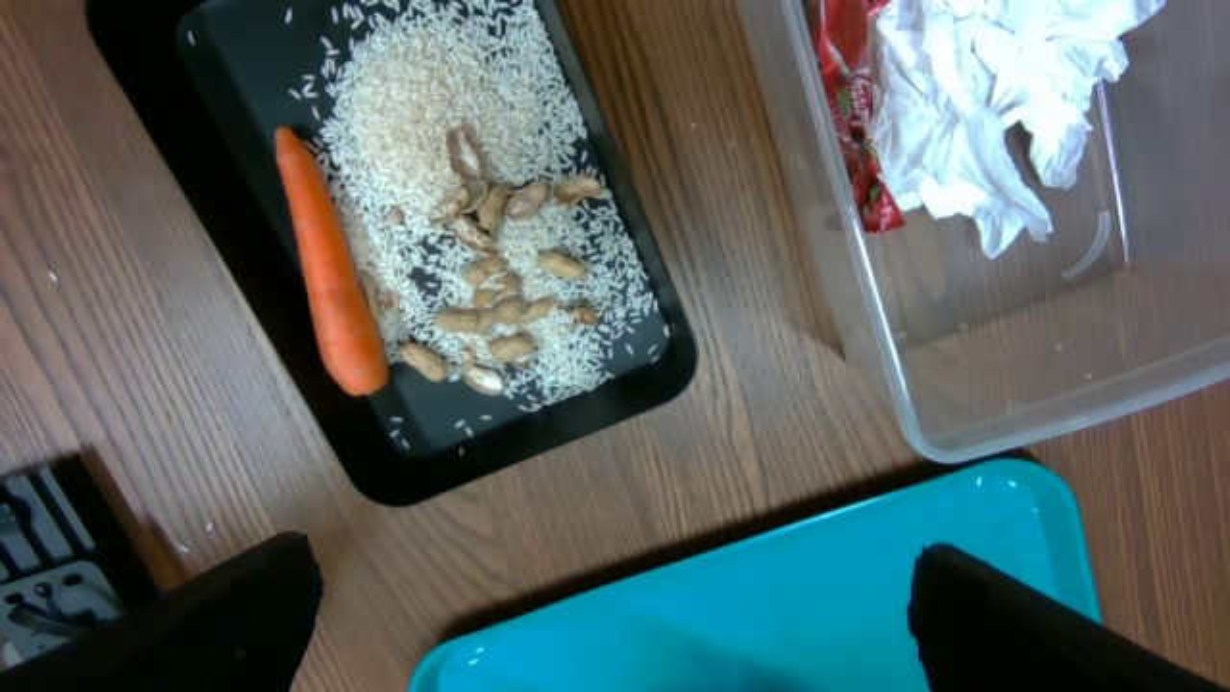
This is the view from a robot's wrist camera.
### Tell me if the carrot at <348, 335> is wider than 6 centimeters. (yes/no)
no

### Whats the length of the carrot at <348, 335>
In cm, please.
I'd guess 13.4 centimeters.

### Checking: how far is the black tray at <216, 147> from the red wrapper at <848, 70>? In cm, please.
I get 29.9 centimeters.

